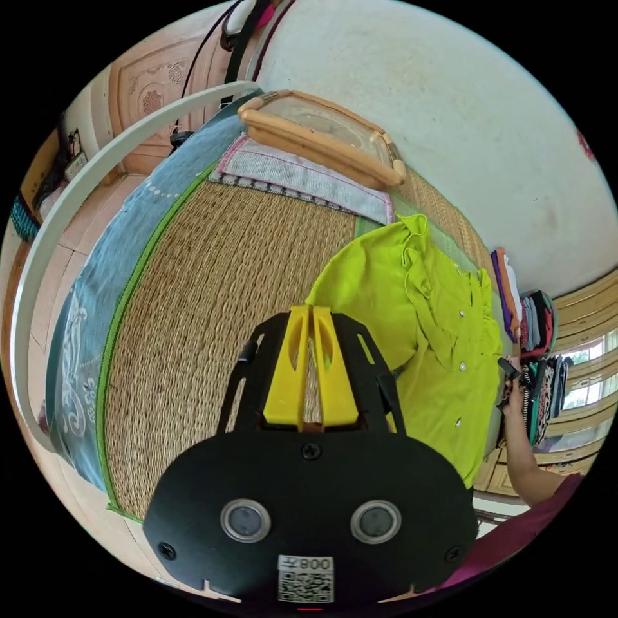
(1) the depth at the spot at pixel x=255, y=228?
A) 0.53 meters
B) 0.30 meters
C) 1.66 meters
D) 0.94 meters
Solution: B) 0.30 meters
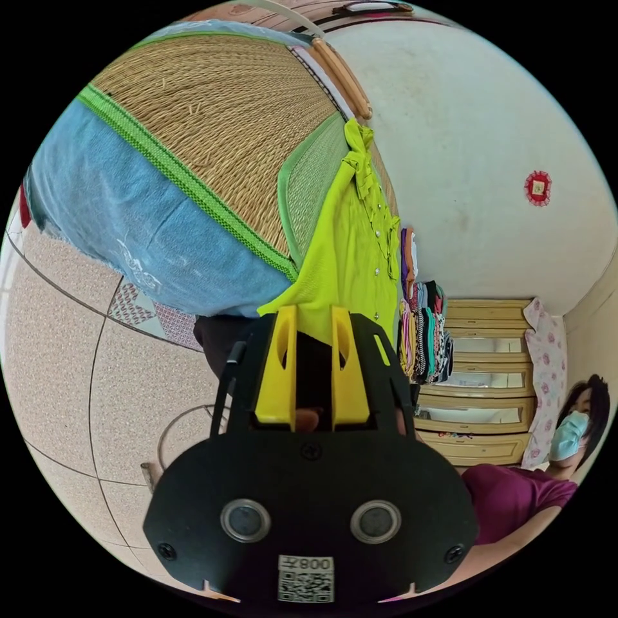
(2) the depth at the spot at pixel x=248, y=190?
A) 0.11 meters
B) 0.18 meters
Solution: B) 0.18 meters
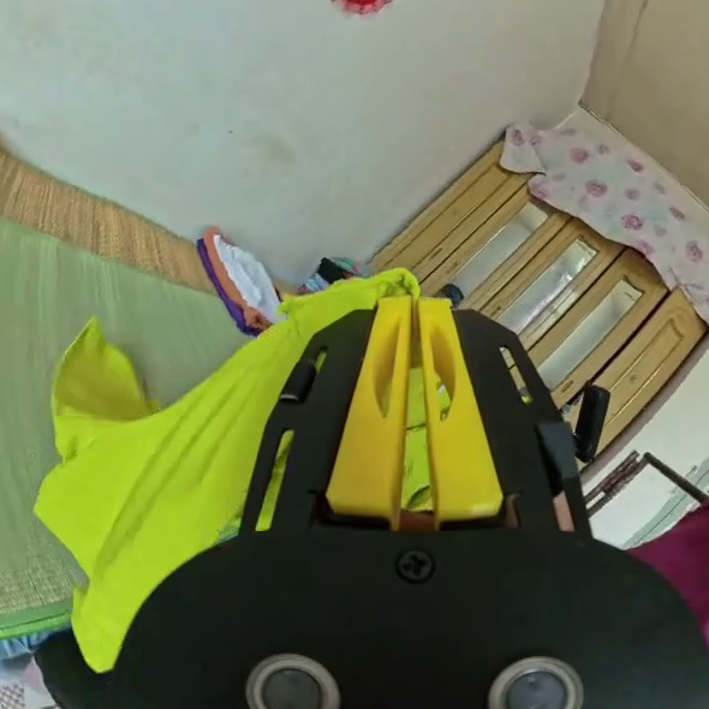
(3) the depth at the spot at pixel x=375, y=121?
A) 1.53 meters
B) 2.93 meters
C) 5.61 meters
D) 10.74 meters
Solution: A) 1.53 meters
